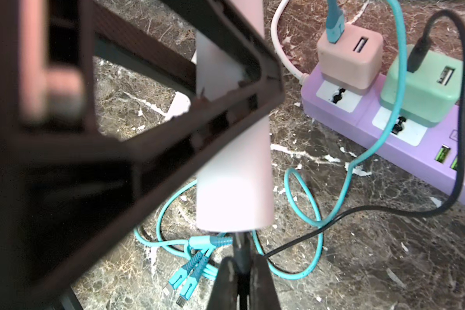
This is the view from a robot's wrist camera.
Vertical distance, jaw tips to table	13.5 centimetres
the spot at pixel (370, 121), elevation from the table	3.1 centimetres
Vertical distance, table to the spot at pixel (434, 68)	7.6 centimetres
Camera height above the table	23.8 centimetres
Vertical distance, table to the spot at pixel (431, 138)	3.0 centimetres
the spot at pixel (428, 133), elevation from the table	3.0 centimetres
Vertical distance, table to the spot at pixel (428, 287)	0.0 centimetres
